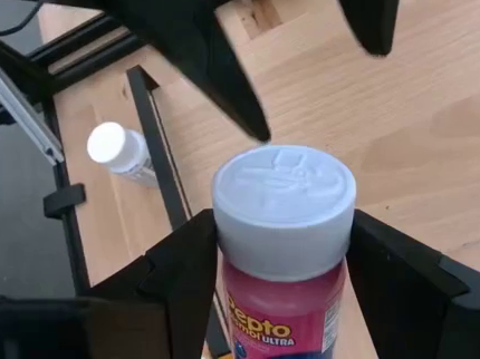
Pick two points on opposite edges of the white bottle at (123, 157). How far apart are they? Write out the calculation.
Physical size ≈ 4.7 cm
Edge pixels: (117, 174), (135, 132)
Size in pixels = sqrt((135 - 117)^2 + (174 - 132)^2) = 46 px
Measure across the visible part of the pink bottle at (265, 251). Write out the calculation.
Physical size ≈ 3.1 cm
Edge pixels: (223, 251), (345, 251)
Size in pixels = 345 - 223 = 122 px
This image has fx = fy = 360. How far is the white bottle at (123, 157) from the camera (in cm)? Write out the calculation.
Distance = focal length * physical size / size in pixels = 360 * 4.7 / 46 = 36.8 cm
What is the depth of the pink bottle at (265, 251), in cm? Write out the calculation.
Distance = focal length * physical size / size in pixels = 360 * 3.1 / 122 = 9.1 cm
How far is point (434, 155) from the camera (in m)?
0.225
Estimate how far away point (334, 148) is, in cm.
24.2
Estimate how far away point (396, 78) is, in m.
0.245
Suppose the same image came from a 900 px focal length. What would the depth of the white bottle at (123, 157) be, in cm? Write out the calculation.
Distance = focal length * physical size / size in pixels = 900 * 4.7 / 46 = 92.0 cm
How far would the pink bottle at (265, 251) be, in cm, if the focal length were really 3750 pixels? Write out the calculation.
Distance = focal length * physical size / size in pixels = 3750 * 3.1 / 122 = 95.3 cm
